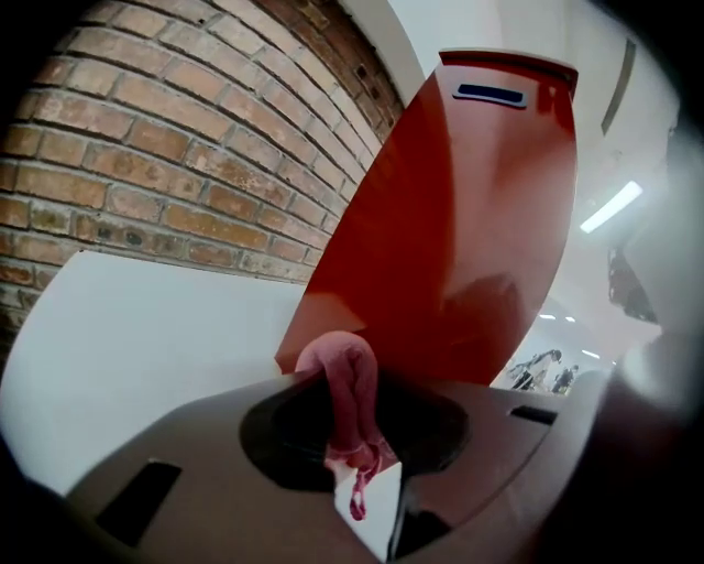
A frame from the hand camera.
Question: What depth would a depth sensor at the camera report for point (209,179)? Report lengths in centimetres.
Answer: 21.8 cm.

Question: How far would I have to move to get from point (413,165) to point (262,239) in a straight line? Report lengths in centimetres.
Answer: 35.8 cm.

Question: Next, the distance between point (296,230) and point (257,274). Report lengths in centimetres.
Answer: 15.4 cm.

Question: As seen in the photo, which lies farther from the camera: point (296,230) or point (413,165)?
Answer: Point (296,230).

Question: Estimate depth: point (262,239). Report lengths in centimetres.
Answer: 36.3 cm.

